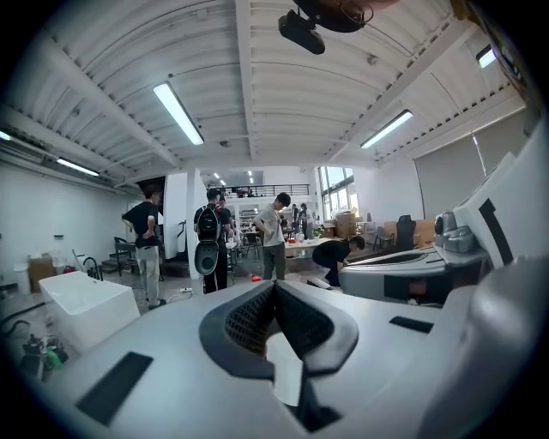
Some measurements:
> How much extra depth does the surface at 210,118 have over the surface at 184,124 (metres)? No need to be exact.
0.4 meters
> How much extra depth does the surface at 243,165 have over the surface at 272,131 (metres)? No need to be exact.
0.9 meters
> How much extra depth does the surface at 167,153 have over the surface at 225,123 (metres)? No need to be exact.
0.3 meters
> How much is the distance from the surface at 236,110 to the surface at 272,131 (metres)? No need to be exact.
0.8 meters
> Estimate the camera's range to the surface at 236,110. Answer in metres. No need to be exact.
1.7 meters
